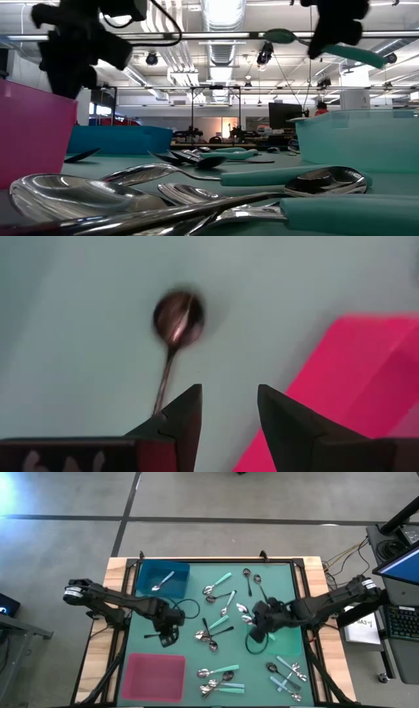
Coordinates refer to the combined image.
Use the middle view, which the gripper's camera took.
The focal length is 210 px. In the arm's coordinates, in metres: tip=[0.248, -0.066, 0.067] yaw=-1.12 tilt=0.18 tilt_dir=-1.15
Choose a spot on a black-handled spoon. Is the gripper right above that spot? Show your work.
Black-handled spoon: pixel (176, 316)
Where the gripper would land: (207, 347)
Offset right in the picture: about -0.024 m
Offset up in the picture: about 0.029 m
Picture right, in the arm's axes = (cos(yaw), sin(yaw)) = (cos(-1.12), sin(-1.12)) = (0.436, -0.900)
Picture up, in the arm's axes = (-sin(yaw), cos(yaw)) = (0.900, 0.436)
Move = offset right * picture right + offset up * picture up = -0.024 * (0.436, -0.900) + 0.029 * (0.900, 0.436) = (0.016, 0.034) m
Goal = tip + move = (0.248, -0.066) + (0.016, 0.034) = (0.264, -0.032) m
Distance to move = sqrt(0.016^2 + 0.034^2) = 0.038 m
Lined up (within 0.02 m)? 0.038 >= 0.02, so no
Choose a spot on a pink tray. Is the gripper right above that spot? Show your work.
Pink tray: pixel (354, 367)
Where the gripper would land: (207, 347)
Offset right in the picture: about 0.104 m
Offset up in the picture: about -0.008 m
Picture right, in the arm's axes = (cos(yaw), sin(yaw)) = (cos(-1.12), sin(-1.12)) = (0.436, -0.900)
Picture up, in the arm's axes = (-sin(yaw), cos(yaw)) = (0.900, 0.436)
Move = offset right * picture right + offset up * picture up = 0.104 * (0.436, -0.900) + (-0.008) * (0.900, 0.436) = (0.038, -0.097) m
Goal = tip + move = (0.248, -0.066) + (0.038, -0.097) = (0.286, -0.163) m
Distance to move = sqrt(0.038^2 + (-0.097)^2) = 0.104 m
Lined up (within 0.02 m)? 0.104 >= 0.02, so no
